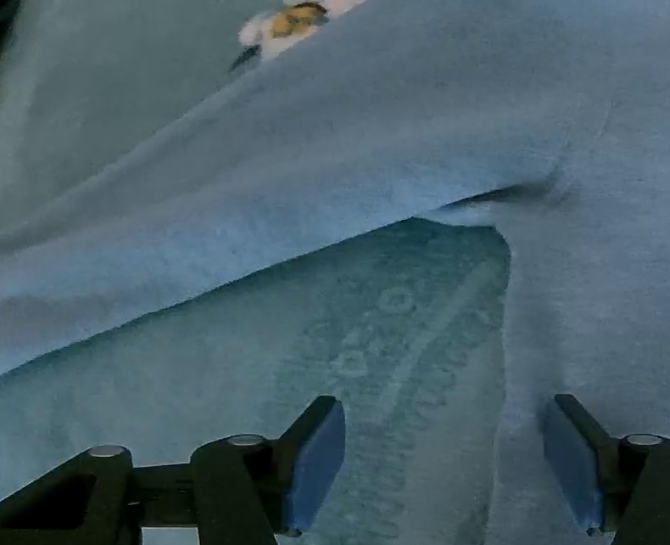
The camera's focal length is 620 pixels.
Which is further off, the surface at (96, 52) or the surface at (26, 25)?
the surface at (26, 25)

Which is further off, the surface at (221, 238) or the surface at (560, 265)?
the surface at (221, 238)

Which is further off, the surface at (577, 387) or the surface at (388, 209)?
the surface at (388, 209)

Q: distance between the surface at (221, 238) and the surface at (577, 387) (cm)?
about 12.4 cm

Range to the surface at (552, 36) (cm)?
about 18.4 cm

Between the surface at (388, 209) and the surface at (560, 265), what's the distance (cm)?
about 5.4 cm

